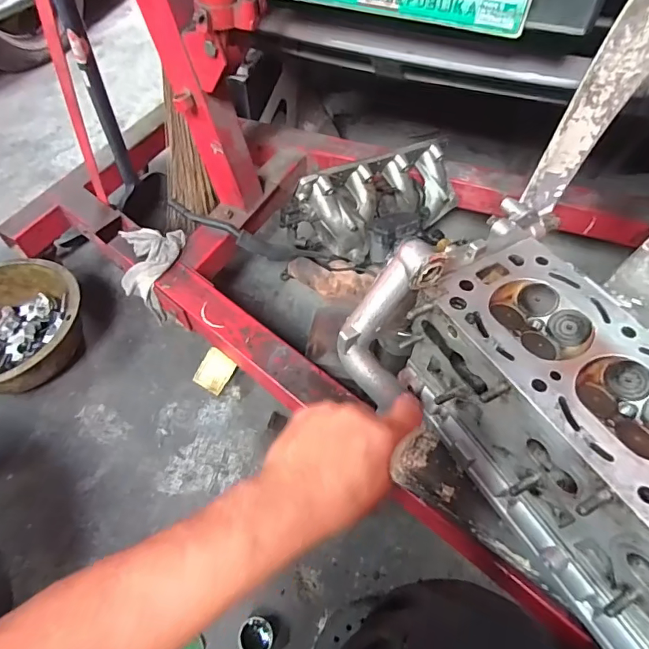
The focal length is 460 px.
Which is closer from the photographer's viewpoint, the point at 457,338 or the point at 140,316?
the point at 457,338

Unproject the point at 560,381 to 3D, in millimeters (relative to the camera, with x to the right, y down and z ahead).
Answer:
(179, 43, 367)

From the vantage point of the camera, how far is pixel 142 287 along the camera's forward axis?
0.891m

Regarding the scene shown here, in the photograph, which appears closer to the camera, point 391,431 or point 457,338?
point 391,431

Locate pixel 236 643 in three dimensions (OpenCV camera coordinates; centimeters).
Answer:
(-14.0, 49.0, 70.6)

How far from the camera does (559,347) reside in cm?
39.9

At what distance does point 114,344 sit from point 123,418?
0.192 metres

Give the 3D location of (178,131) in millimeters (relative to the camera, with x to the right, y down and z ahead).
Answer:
(-328, -430, 991)

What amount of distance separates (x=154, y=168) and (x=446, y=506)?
1173mm

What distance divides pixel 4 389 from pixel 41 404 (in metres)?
0.096

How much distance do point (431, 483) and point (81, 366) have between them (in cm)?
85.4

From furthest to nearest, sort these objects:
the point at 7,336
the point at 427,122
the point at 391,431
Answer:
1. the point at 427,122
2. the point at 7,336
3. the point at 391,431

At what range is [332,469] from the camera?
1.021 ft

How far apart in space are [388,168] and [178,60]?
0.450m

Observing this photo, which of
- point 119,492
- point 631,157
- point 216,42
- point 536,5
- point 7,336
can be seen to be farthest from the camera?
point 631,157

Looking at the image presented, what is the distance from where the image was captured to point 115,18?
6.144 feet

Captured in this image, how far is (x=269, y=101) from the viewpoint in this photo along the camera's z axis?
1.301 meters

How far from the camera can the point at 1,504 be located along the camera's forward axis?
0.823 m

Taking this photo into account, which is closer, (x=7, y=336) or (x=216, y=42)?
(x=216, y=42)

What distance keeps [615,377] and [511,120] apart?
1.157 m

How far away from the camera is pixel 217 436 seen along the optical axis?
0.905 metres

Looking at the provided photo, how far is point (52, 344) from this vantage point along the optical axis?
0.877 m

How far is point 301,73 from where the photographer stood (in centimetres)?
115.3
